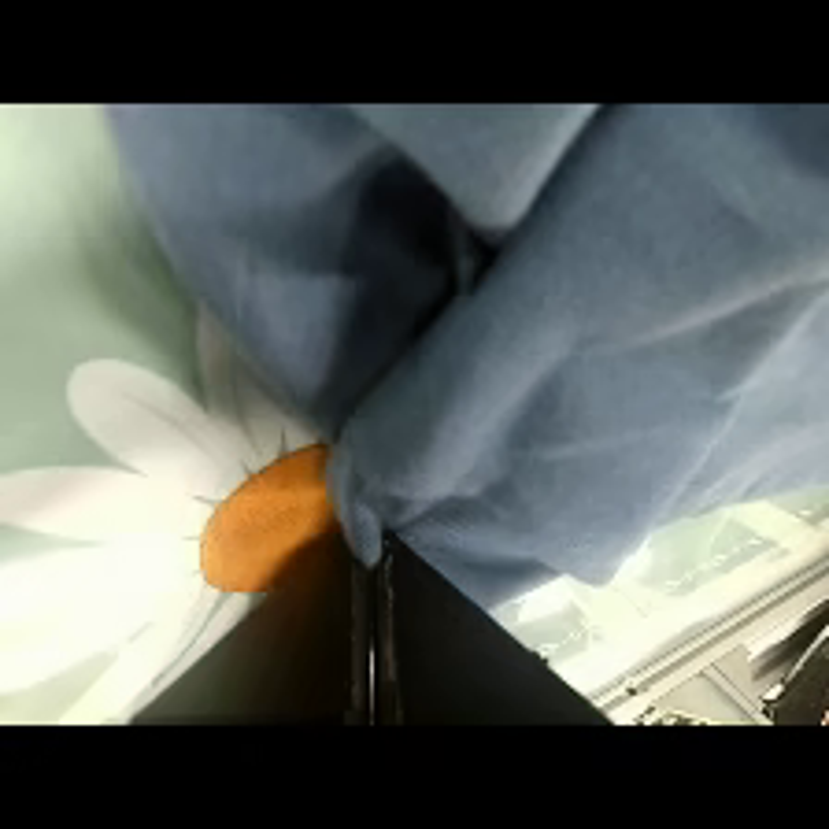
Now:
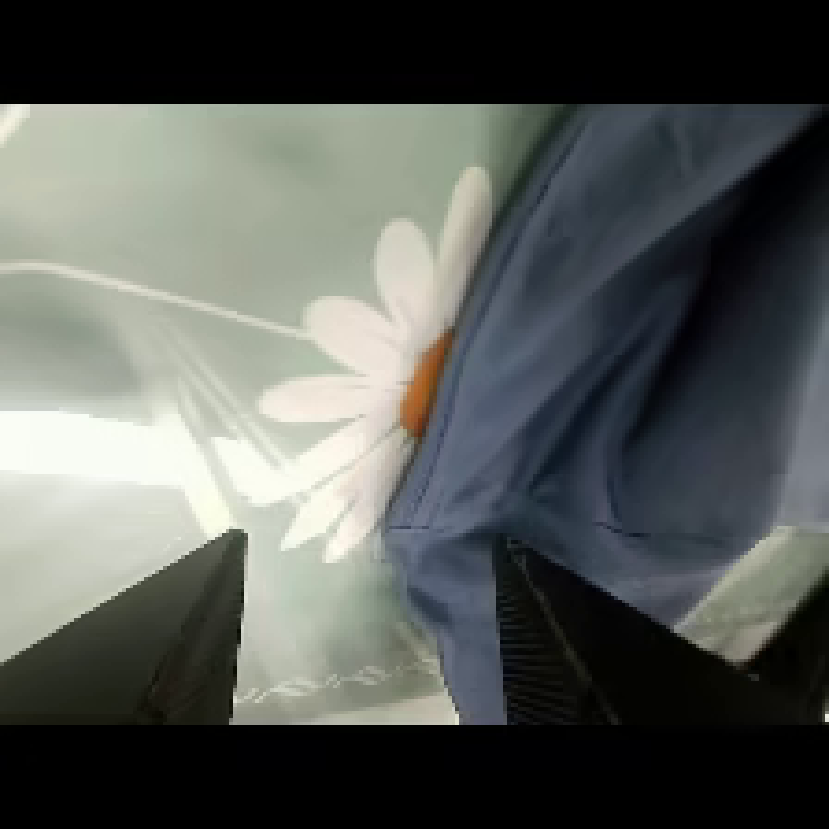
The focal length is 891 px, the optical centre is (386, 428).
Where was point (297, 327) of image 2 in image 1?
out of view
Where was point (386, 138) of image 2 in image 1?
out of view
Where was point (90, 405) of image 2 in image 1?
out of view
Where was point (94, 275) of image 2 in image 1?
out of view
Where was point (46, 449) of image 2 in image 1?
out of view
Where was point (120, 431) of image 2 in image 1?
out of view
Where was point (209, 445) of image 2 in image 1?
out of view
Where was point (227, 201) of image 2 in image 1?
out of view
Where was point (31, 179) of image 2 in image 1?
out of view
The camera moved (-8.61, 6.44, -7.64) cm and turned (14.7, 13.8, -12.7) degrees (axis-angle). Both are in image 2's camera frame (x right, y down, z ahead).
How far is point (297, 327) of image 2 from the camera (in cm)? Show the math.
In image 1: out of view, so can't triangulate
Depth ≈ 18.5 cm
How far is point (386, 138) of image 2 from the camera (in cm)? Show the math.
In image 1: out of view, so can't triangulate
Depth ≈ 17.0 cm
